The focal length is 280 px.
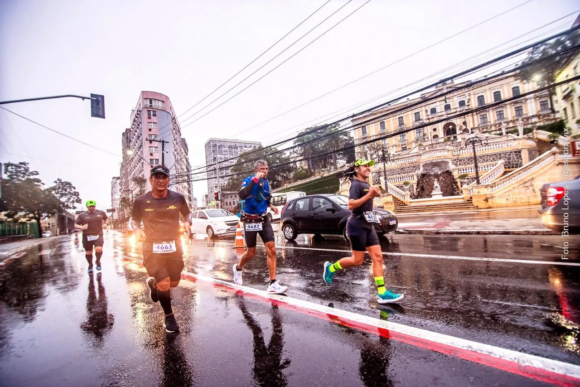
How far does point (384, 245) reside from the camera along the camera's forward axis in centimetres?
773

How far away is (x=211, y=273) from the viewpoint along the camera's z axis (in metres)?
5.93

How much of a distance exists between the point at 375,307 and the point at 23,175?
49.7 metres

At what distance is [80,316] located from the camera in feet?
13.1

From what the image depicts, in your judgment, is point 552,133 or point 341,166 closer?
point 552,133

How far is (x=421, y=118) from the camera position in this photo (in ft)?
182

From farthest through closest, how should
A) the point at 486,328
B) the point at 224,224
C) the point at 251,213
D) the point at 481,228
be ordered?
the point at 224,224
the point at 481,228
the point at 251,213
the point at 486,328

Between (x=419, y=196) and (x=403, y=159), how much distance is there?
224 inches

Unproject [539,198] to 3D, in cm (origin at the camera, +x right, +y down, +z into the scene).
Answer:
(1676, 32, 1870)

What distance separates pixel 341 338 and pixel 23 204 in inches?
1933

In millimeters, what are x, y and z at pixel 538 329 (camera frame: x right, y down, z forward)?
(2272, 1242, 2539)

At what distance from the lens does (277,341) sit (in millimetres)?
2703

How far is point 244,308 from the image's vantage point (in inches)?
145

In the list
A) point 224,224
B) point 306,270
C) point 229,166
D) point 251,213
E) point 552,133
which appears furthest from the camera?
point 552,133

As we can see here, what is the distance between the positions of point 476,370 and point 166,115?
7100 cm

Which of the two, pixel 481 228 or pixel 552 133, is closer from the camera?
pixel 481 228

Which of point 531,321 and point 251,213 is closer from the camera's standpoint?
point 531,321

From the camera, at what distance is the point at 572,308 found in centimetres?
295

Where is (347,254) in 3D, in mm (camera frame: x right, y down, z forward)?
(1404, 1493, 6766)

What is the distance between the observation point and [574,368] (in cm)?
192

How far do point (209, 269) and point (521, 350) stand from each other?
560cm

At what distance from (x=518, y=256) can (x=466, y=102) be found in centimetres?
5765

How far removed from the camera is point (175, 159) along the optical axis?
67562mm
